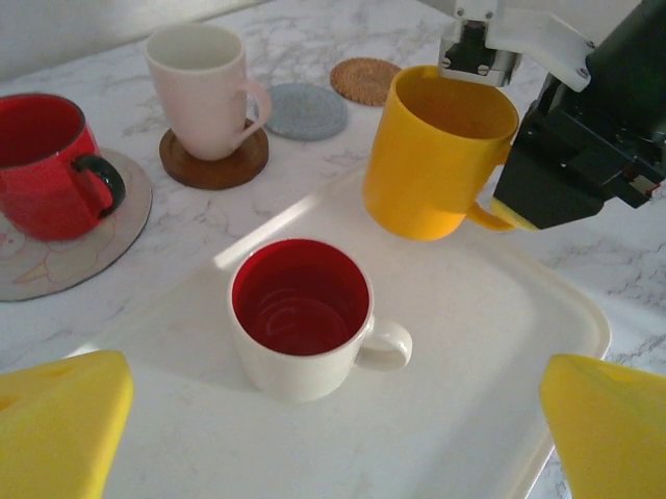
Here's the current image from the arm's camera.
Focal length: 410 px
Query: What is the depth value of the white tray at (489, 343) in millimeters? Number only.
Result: 315
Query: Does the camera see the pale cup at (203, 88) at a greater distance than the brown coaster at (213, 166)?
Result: no
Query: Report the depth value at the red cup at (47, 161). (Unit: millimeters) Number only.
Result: 277
